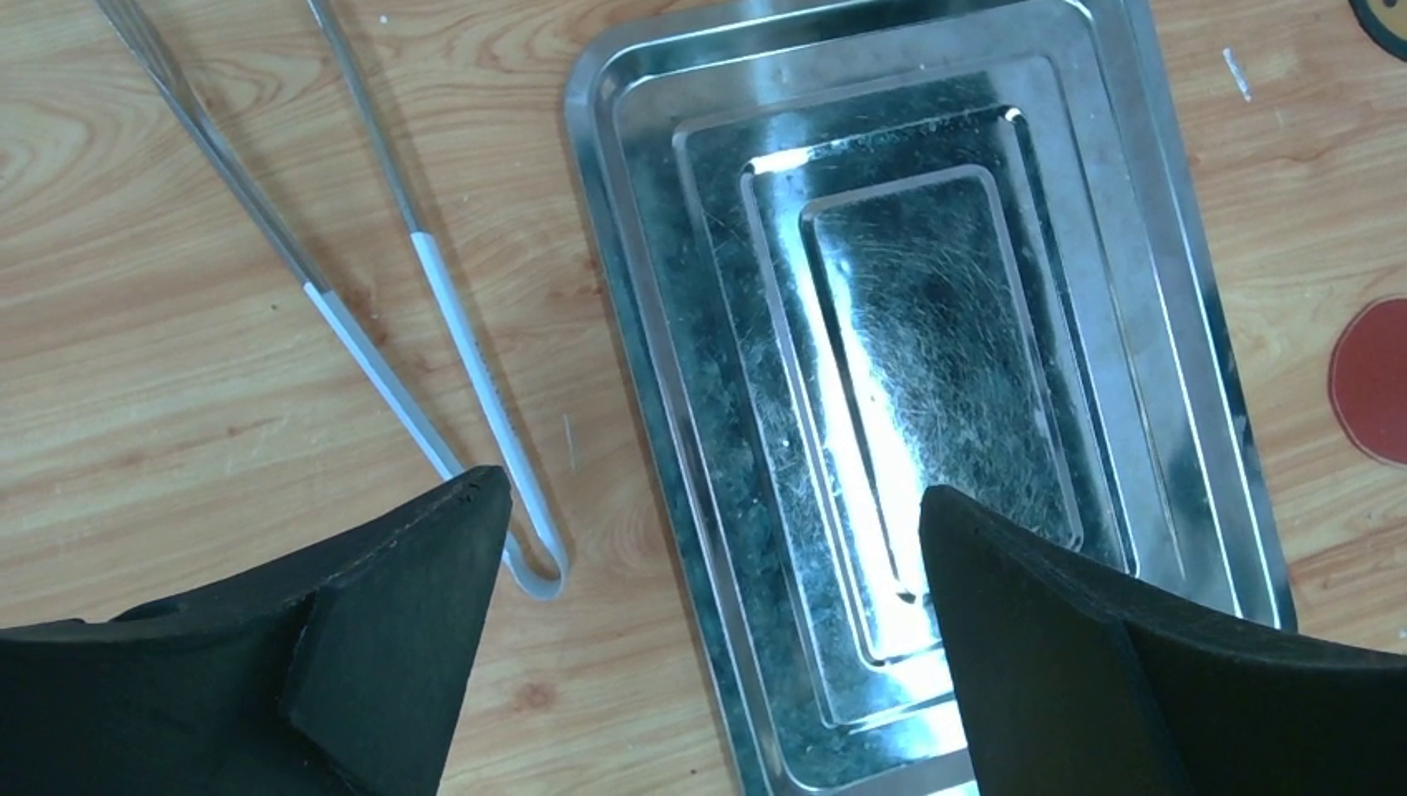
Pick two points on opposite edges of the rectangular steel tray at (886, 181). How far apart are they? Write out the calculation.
Actual span ≈ 25.9 cm
Edges: (649, 440), (1218, 301)
Apparent span = √((1218 − 649)² + (440 − 301)²) = 586 px
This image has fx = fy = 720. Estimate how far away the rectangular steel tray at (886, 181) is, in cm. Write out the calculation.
Depth = focal length × actual span ÷ apparent span = 720 × 25.9 ÷ 586 = 31.8 cm
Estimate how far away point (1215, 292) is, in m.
0.315
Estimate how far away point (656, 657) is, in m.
0.295
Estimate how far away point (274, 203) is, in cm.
27.9
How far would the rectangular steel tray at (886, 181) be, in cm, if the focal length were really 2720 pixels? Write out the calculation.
Depth = focal length × actual span ÷ apparent span = 2720 × 25.9 ÷ 586 = 120.2 cm
